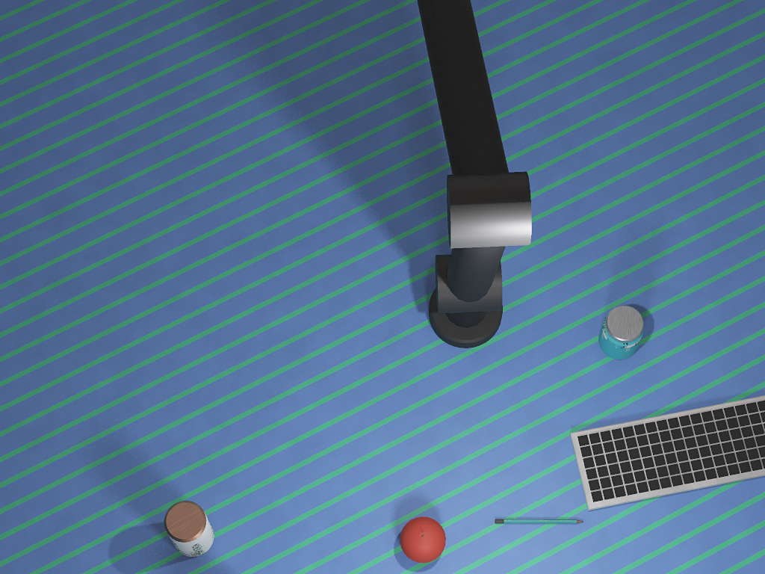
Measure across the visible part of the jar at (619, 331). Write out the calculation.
Real size: about 6.5 cm
Opposite edges: (602, 326), (640, 338)
Size in pixels = sqrt((640 - 602)^2 + (338 - 326)^2) = 40 px
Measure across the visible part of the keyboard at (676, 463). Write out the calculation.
Real size: about 13.1 cm
Opposite edges: (667, 414), (682, 491)
Size in pixels = sqrt((682 - 667)^2 + (491 - 414)^2) = 78 px
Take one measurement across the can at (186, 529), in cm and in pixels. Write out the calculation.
Real size: about 6.4 cm
Opposite edges: (170, 538), (208, 519)
Size in pixels = sqrt((208 - 170)^2 + (538 - 519)^2) = 42 px
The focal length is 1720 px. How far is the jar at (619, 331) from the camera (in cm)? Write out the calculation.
Depth = focal length * real size / size in pixels = 1720 * 6.5 / 40 = 279.5 cm
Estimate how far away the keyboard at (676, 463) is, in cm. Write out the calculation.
Depth = focal length * real size / size in pixels = 1720 * 13.1 / 78 = 288.9 cm
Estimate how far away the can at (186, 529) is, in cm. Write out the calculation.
Depth = focal length * real size / size in pixels = 1720 * 6.4 / 42 = 262.1 cm
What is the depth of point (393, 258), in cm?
294.5
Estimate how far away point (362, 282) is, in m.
2.930
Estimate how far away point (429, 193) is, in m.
2.986
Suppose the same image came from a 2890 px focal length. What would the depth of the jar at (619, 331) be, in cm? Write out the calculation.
Depth = focal length * real size / size in pixels = 2890 * 6.5 / 40 = 469.6 cm
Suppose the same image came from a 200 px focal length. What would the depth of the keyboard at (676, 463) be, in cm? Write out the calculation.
Depth = focal length * real size / size in pixels = 200 * 13.1 / 78 = 33.6 cm
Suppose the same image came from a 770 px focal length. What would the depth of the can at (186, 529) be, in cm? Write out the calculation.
Depth = focal length * real size / size in pixels = 770 * 6.4 / 42 = 117.3 cm
